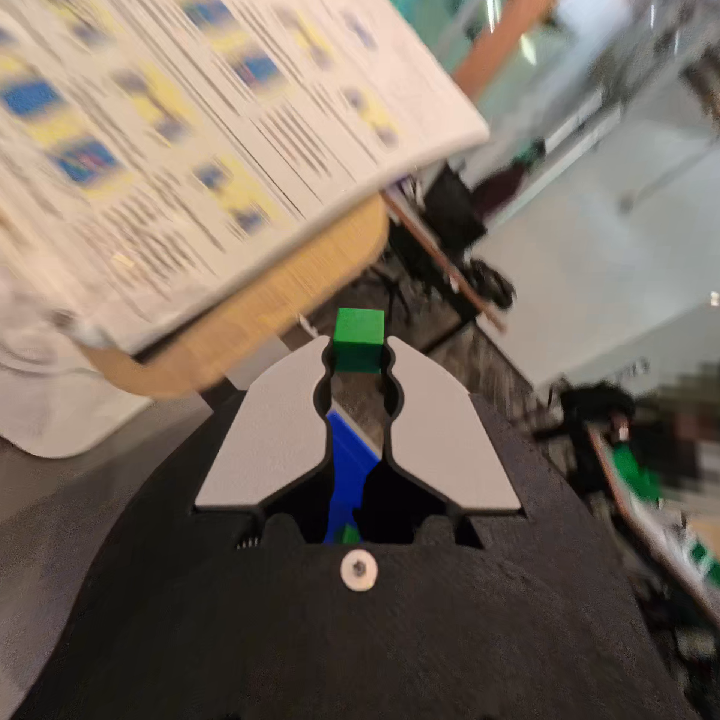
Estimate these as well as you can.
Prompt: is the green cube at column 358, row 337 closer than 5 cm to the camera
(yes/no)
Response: No.

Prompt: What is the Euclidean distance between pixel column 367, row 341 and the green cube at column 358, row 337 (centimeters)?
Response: 0.4 cm.

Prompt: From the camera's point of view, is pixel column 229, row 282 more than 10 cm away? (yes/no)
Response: Yes.

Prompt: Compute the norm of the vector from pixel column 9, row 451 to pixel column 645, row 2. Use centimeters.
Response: 431.7 cm.

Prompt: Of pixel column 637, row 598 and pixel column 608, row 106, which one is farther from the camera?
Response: Pixel column 608, row 106.

